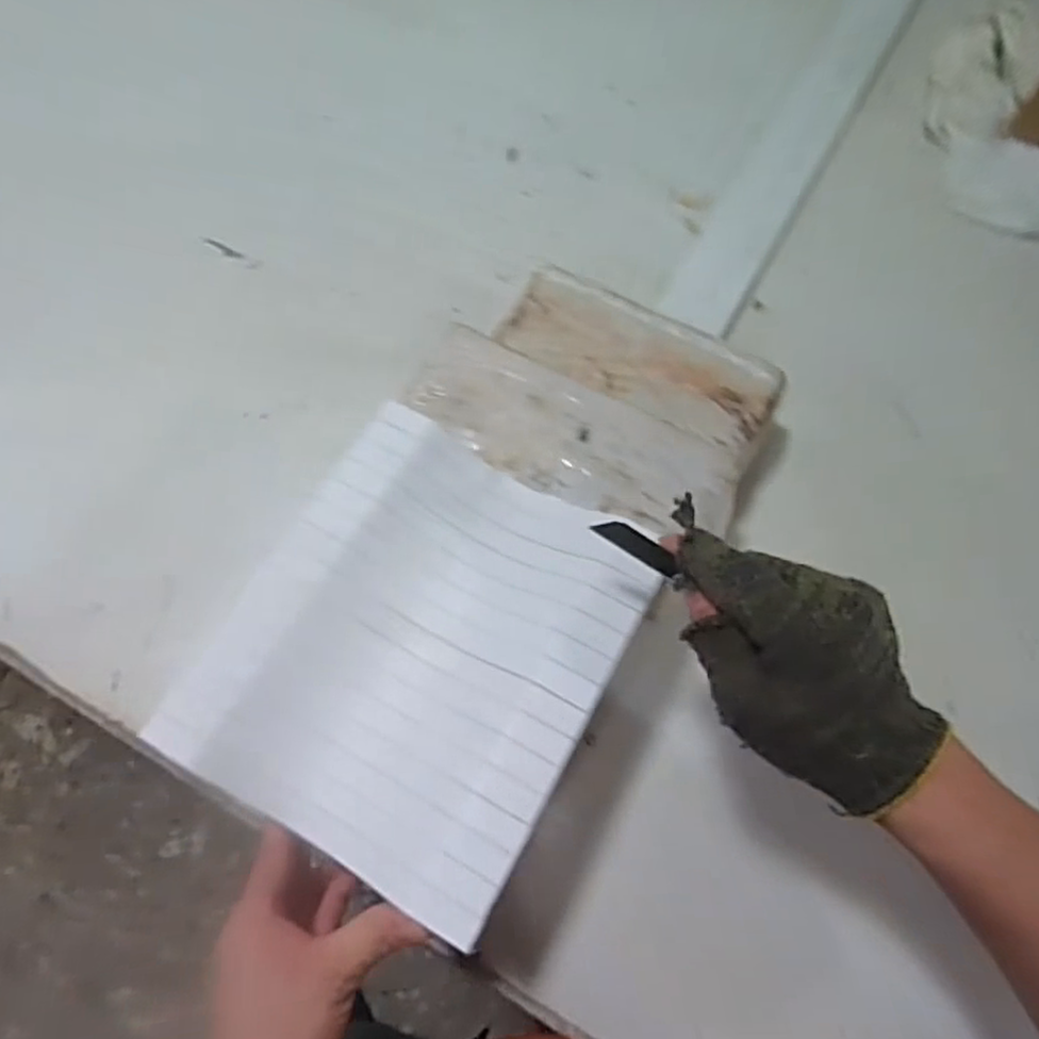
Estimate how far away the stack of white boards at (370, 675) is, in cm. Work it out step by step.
Edge pixels: (546, 494), (310, 845)
Actual size: about 22.8 cm
Size in the image = sqrt((546 - 310)^2 + (845 - 494)^2) = 423 px
Focal length: about 760 px
Distance = focal length * actual size / size in the image = 760 * 22.8 / 423 = 41.0 cm
